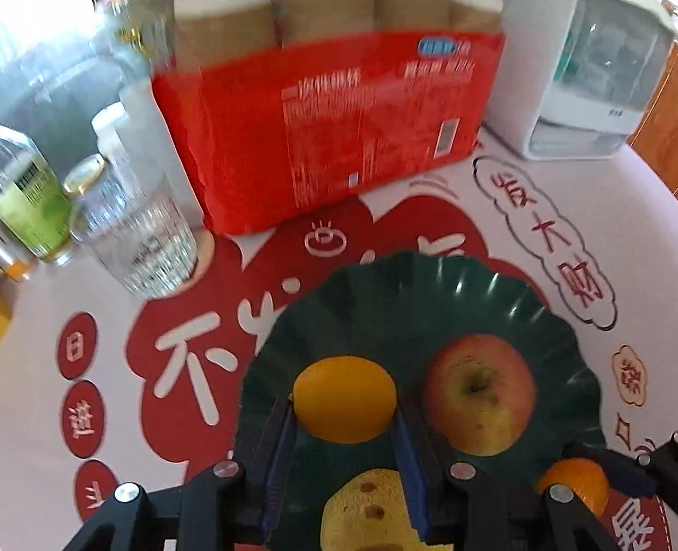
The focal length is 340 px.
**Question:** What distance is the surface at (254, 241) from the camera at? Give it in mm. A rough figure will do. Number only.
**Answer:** 272

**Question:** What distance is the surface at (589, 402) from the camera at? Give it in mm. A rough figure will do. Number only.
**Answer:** 169

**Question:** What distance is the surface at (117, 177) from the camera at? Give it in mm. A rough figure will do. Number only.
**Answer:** 260

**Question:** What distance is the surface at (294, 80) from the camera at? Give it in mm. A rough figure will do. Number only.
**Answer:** 172

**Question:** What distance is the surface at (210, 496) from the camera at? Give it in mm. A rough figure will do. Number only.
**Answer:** 58

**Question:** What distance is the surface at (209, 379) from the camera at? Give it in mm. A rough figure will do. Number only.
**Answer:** 208

